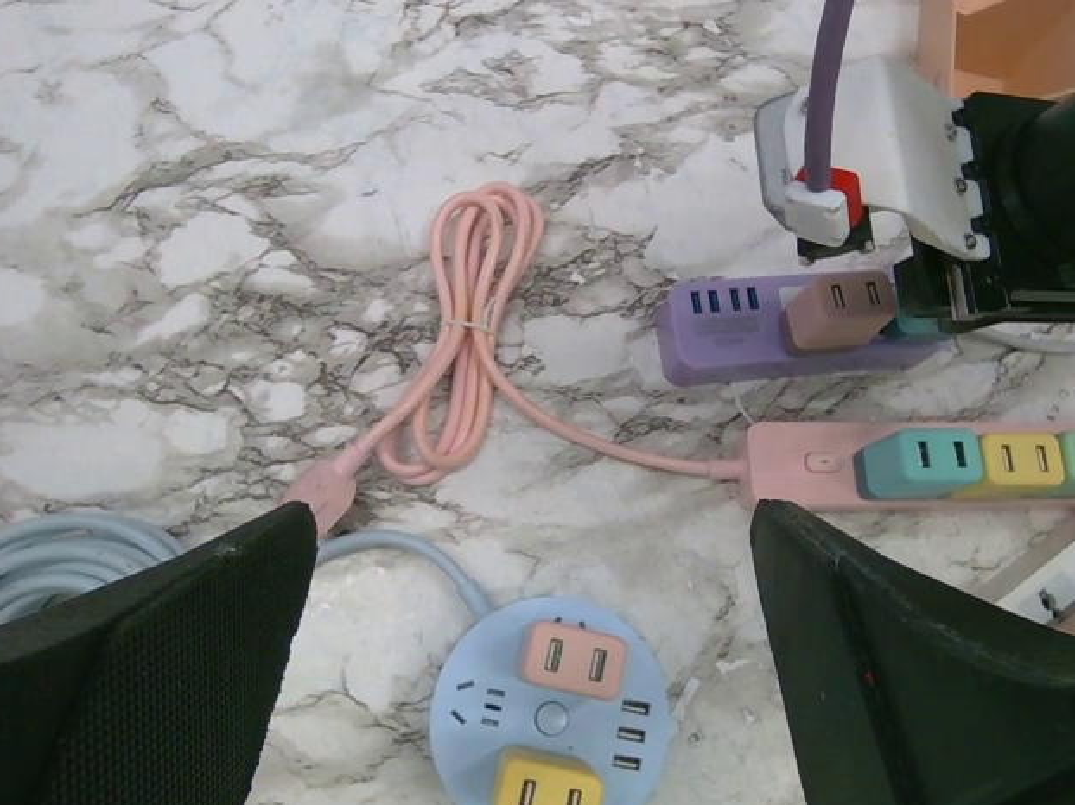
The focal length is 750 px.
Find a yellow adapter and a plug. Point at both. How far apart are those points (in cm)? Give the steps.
Yellow adapter: at (545, 786), depth ≈ 28.4 cm
Plug: at (576, 657), depth ≈ 29.8 cm
Difference in the image plane ≈ 4.7 cm
Depth difference = 29.8 - 28.4 = 1.4 cm
Total distance = sqrt(difference in the image plane^2 + depth difference^2) = sqrt(4.7^2 + 1.4^2) = 4.9 cm
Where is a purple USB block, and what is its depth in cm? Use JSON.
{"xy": [718, 318], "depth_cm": 39.4}
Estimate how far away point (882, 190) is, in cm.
22.9
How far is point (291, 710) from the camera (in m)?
0.348
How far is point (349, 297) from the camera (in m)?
0.405
